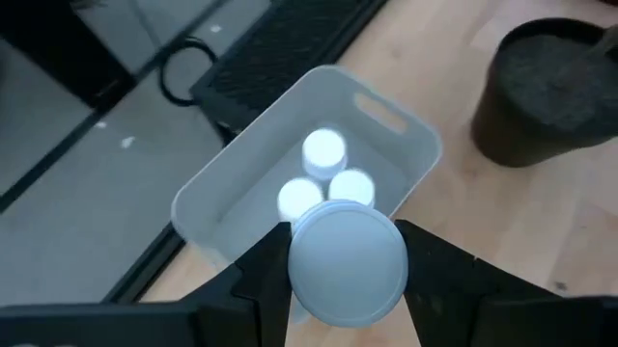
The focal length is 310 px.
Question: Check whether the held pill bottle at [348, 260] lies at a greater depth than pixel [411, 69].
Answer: No.

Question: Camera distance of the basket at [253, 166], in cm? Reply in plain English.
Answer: The distance from the camera to the basket at [253, 166] is 30.4 centimeters.

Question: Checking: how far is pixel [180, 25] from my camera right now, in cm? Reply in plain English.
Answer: The depth of pixel [180, 25] is 160.1 centimeters.

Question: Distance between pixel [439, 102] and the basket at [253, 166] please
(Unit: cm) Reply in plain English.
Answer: The 3D distance between pixel [439, 102] and the basket at [253, 166] comes to 22.3 centimeters.

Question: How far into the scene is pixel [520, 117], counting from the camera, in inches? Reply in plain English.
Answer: In this image, the depth of pixel [520, 117] is roughly 9.6 inches.

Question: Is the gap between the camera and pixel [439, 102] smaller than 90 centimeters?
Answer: Yes.

